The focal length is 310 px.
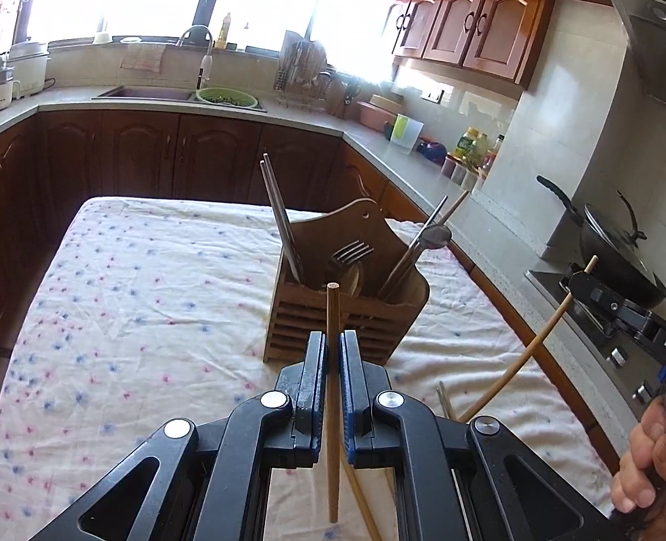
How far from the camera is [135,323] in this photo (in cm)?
31.1

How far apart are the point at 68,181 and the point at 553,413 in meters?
1.777

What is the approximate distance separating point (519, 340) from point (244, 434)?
0.590 metres

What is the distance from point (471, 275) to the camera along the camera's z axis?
0.684 metres

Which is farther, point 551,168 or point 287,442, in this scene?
point 551,168

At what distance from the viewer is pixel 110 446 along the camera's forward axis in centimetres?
19.4

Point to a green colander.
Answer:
[227, 98]

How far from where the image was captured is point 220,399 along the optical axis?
0.921 feet

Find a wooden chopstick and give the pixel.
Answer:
(333, 408)

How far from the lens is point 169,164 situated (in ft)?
3.771

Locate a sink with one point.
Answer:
(146, 92)

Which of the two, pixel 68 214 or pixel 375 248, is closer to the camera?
pixel 375 248

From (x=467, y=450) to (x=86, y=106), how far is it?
1.470 m

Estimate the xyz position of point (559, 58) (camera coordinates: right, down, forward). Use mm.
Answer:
(736, -673, 628)

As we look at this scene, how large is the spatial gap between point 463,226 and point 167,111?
3.774 feet

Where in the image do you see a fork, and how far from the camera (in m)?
(352,251), 0.314 m

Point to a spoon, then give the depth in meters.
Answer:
(433, 235), 0.313 meters

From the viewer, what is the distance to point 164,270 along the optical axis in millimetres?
394

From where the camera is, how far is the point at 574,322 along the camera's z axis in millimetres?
498

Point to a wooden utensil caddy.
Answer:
[344,312]

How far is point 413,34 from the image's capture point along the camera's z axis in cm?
123.0

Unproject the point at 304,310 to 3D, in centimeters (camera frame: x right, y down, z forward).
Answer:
(-2.7, 3.8, 29.6)
